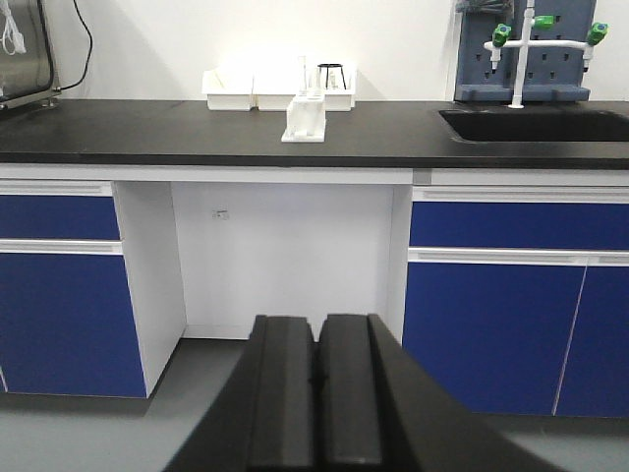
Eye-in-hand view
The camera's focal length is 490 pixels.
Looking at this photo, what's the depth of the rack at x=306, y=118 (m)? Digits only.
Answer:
1.12
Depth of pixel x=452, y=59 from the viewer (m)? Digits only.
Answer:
1.61
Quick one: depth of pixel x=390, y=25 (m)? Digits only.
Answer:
1.59
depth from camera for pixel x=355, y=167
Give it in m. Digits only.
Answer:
1.02
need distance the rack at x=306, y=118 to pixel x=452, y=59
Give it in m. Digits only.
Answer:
0.75
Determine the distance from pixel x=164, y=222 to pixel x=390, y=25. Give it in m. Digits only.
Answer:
0.95
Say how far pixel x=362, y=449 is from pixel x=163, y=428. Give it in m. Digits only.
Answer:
1.40
